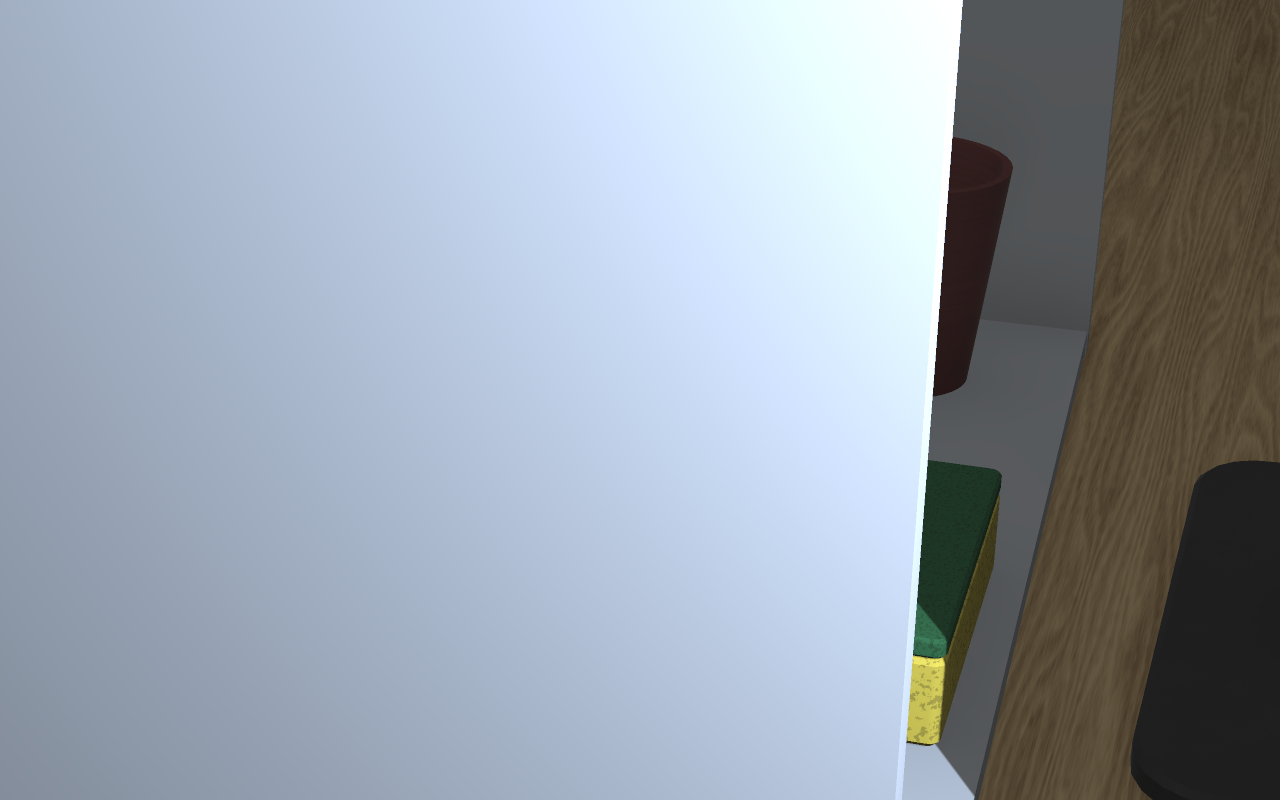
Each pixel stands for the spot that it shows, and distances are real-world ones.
[INFO] straight-line distance the spot at pixel (1106, 272) to the spot at pixel (1231, 593): 298 mm
[INFO] farther object (the spot at pixel (1106, 272) | the spot at pixel (200, 719)): the spot at pixel (1106, 272)
[INFO] camera range to the spot at pixel (41, 505): 445 mm
[INFO] the spot at pixel (65, 222) depth: 419 mm
[INFO] the spot at pixel (452, 213) or the spot at pixel (1231, 593) in front: the spot at pixel (452, 213)
